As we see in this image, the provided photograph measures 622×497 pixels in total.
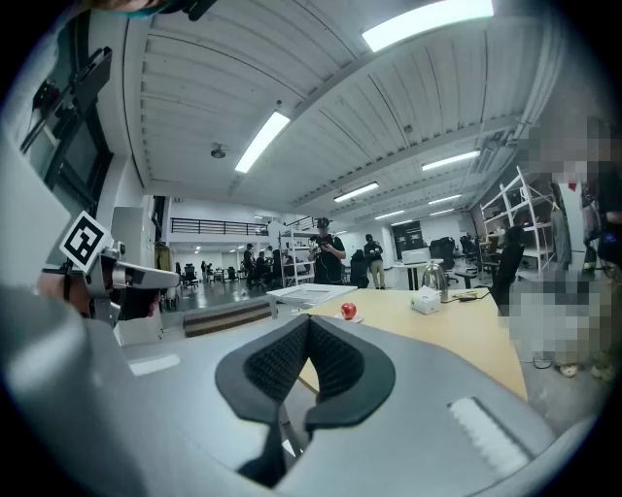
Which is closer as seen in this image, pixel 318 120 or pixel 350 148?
pixel 318 120

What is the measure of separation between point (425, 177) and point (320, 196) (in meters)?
2.959

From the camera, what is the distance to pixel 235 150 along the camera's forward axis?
1.973 m

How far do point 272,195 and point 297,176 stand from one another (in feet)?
3.597

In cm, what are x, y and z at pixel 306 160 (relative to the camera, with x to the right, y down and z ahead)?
(-8.6, -151.6, 250.8)

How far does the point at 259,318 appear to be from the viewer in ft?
8.393

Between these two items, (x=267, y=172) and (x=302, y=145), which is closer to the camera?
(x=302, y=145)

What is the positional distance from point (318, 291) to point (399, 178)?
3.700 m

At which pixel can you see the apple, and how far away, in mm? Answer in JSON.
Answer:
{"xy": [348, 310], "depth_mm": 664}

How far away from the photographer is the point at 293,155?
92.12 inches

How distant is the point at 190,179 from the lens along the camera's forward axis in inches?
91.77

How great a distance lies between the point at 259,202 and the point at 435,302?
13.305ft

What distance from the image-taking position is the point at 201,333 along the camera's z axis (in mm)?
1826

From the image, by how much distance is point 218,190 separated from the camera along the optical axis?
119.84 inches

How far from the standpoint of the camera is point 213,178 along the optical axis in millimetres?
2516

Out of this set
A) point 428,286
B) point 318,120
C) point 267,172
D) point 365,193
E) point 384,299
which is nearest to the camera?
point 428,286

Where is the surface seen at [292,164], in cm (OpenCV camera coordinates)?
(-36.5, -148.5, 258.8)

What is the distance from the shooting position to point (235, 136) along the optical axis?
1.684 metres
